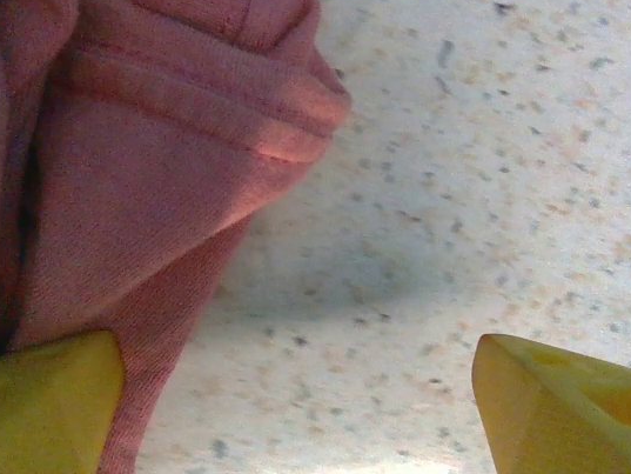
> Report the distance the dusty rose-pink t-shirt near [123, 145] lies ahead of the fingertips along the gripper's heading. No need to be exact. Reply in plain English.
Close to 8 mm.
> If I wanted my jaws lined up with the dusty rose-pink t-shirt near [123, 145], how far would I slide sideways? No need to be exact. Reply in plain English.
31 mm to the left, roughly.
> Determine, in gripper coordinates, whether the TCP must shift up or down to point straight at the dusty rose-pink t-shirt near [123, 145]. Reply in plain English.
Move the gripper up.
